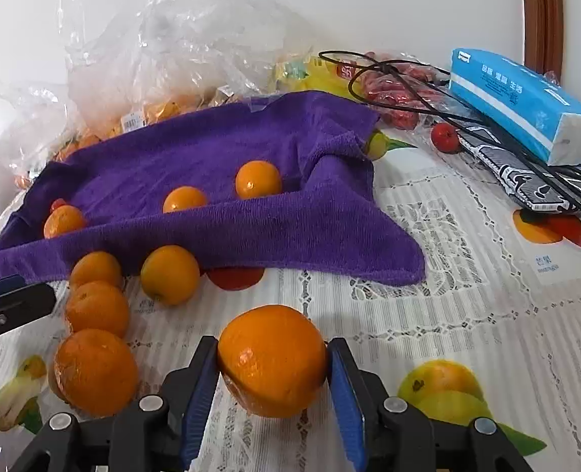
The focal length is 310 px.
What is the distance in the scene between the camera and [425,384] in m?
0.114

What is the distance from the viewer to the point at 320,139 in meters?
0.208

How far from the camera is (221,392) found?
126 millimetres

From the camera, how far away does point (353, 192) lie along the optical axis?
6.32 inches

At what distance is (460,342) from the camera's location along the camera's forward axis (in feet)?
0.406

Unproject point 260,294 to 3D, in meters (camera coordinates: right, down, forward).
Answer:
(-0.016, 0.032, 0.167)

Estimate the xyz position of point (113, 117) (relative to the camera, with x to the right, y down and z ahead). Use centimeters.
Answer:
(-26.8, -19.1, 39.9)

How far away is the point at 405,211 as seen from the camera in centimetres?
19.9

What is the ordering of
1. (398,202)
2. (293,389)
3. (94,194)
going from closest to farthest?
(293,389) < (398,202) < (94,194)

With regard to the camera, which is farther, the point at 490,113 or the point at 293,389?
the point at 490,113

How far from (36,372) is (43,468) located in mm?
156

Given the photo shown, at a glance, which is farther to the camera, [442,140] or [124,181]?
[124,181]

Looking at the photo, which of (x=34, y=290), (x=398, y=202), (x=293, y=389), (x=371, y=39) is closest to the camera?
(x=293, y=389)

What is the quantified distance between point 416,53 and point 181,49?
1.172 feet

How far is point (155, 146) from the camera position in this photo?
1.123ft

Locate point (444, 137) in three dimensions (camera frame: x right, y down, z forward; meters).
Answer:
(0.138, -0.091, 0.245)

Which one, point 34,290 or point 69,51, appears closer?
point 34,290

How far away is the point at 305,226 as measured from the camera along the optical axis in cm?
16.1

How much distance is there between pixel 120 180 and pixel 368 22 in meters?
0.420

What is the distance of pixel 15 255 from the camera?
0.632ft

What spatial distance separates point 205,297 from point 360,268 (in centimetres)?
8.9

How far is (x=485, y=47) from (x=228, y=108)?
447 mm

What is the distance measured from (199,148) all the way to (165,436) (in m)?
0.310
